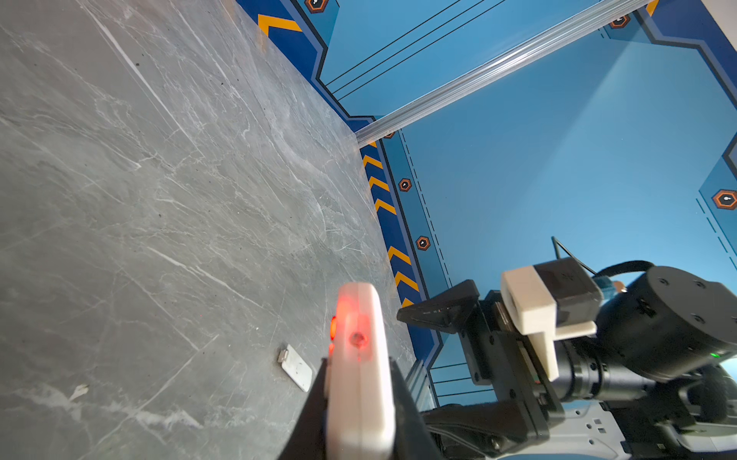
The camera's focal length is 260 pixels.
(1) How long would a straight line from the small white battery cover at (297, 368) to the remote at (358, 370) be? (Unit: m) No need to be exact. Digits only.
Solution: 0.27
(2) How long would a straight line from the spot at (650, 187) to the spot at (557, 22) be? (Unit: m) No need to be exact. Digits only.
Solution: 0.47
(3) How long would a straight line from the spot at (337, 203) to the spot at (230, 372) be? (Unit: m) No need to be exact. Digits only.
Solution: 0.38
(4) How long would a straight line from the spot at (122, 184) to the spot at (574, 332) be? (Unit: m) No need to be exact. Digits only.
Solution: 0.34
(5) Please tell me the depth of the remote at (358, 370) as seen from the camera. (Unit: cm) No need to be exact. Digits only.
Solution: 7
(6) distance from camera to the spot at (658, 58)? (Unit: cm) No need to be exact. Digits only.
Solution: 65
